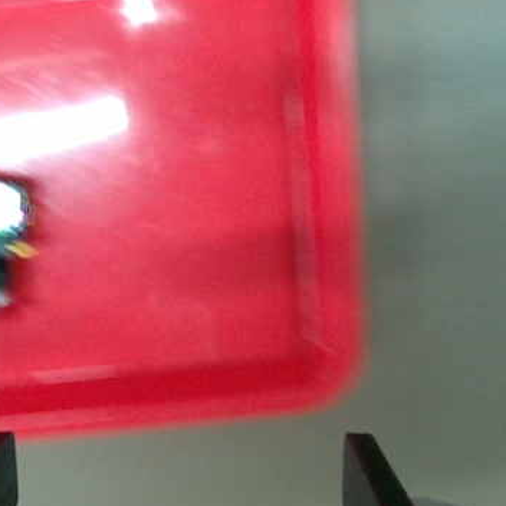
i need the depth for the red tray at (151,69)
In millimetres, please.
301

Should you shift left or right to be lined up with the red tray?
left

How much up or down, in tool terms, separates the jaws' aim from the red tray, in millimetres?
151 up

